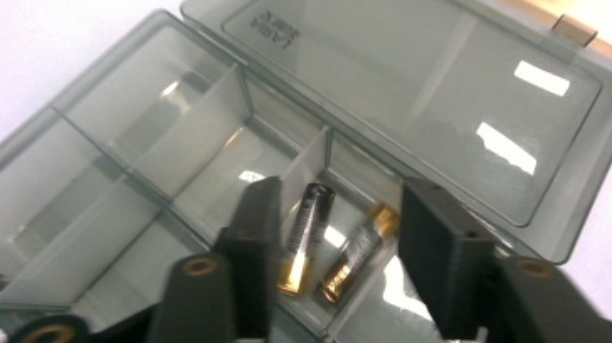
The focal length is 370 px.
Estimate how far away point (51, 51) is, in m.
0.21
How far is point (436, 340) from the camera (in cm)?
15.4
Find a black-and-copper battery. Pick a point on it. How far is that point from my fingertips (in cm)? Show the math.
Where the fingertips would meet: pixel (335, 212), depth ≈ 11.2 cm
Black-and-copper battery: pixel (318, 195), depth ≈ 16.2 cm
Ahead = object depth − fingertip depth = 16.2 − 11.2 = 5.0 cm
Right of the fingertips ≈ -0.4 cm
Down from the fingertips ≈ -0.4 cm
Total distance = √(ahead² + right² + down²) = √(5.0² + (-0.4)² + (-0.4)²) = 5.0 cm
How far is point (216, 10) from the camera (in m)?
0.20
